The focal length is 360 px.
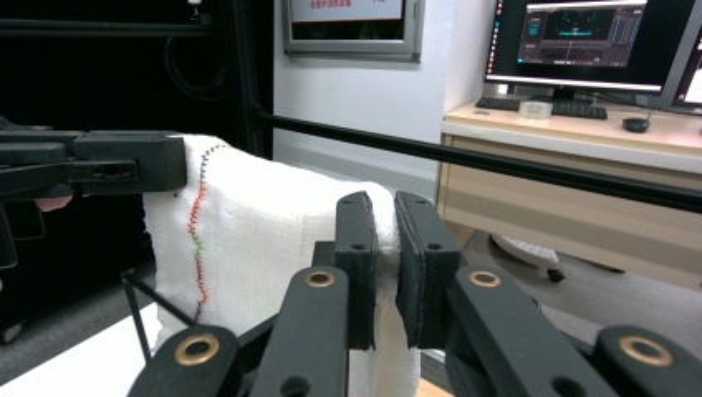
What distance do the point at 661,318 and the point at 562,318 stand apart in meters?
0.39

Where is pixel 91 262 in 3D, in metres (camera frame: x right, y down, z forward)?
(-1.022, 0.254, 1.412)

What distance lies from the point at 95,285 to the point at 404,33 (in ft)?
5.06

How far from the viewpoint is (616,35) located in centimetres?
124.3

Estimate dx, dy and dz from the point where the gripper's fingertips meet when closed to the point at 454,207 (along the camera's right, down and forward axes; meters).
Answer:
(0.403, 0.031, 1.312)

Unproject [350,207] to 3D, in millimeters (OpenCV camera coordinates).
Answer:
(0, 3, 100)

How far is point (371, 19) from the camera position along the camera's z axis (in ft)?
4.24

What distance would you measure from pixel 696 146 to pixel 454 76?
70.0 cm

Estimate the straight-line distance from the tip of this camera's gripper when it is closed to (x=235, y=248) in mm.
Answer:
82

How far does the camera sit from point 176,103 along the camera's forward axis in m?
1.35

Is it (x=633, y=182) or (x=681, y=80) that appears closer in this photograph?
(x=633, y=182)

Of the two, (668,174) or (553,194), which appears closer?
(668,174)

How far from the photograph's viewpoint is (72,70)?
3.524 feet

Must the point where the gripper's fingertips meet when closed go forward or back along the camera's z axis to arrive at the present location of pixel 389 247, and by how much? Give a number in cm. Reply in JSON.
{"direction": "back", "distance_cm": 2.0}

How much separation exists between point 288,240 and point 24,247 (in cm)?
154.4

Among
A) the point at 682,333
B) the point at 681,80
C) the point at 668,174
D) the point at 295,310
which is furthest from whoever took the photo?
the point at 682,333

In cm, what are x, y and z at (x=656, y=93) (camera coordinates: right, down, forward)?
(105.5, -36.1, 123.1)

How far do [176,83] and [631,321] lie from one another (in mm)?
1941

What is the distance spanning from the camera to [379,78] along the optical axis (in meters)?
1.36

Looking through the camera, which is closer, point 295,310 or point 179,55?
point 295,310

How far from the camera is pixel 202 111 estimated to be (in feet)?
4.73

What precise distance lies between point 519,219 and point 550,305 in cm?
45.1

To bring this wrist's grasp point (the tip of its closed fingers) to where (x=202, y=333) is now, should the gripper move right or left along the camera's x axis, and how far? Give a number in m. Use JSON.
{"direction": "left", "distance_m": 0.032}

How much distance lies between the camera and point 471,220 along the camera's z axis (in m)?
1.40

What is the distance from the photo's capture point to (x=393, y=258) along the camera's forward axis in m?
0.09

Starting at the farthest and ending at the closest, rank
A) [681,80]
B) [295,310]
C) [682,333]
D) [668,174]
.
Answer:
[682,333] > [681,80] > [668,174] > [295,310]

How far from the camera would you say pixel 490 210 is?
134.1 centimetres
